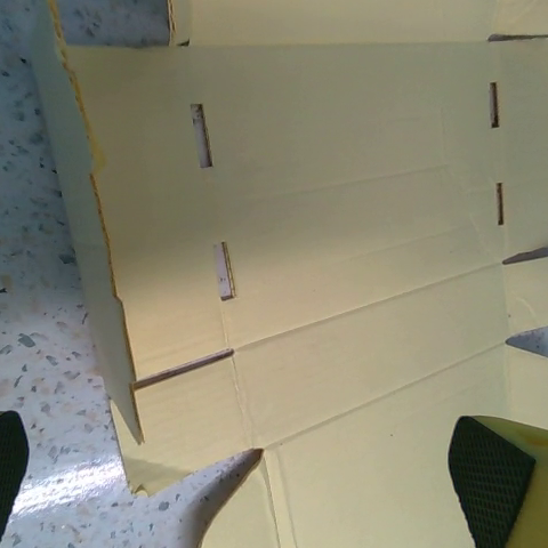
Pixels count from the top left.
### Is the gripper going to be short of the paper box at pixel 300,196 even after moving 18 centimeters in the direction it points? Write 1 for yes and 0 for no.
0

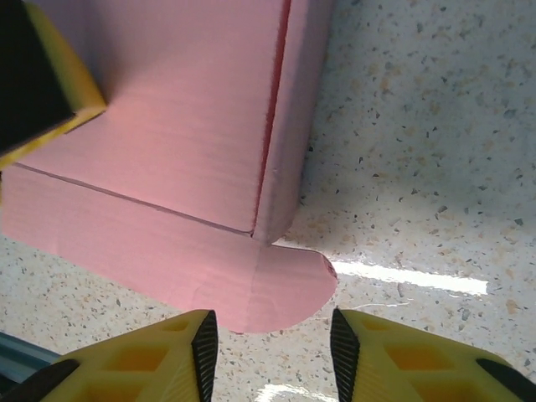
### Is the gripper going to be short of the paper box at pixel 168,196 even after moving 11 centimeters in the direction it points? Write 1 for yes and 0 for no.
0

